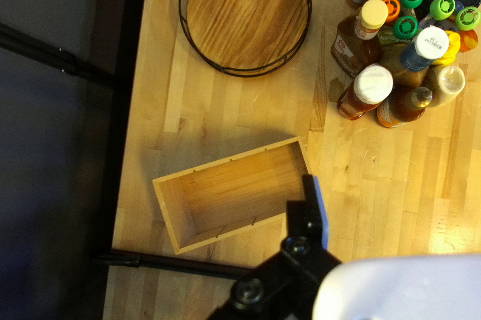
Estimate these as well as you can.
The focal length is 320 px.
Locate the slanted wooden box at 221,197 first; is the white cap at 373,80 on its left or right side in the image? right
in the picture, is the slanted wooden box at 221,197 down or up relative to the white cap at 373,80? down
Robot gripper fingers open to 3.1 in: is the white cap at 373,80 too wide to fit between them? Write 1 for yes and 0 for no. 0
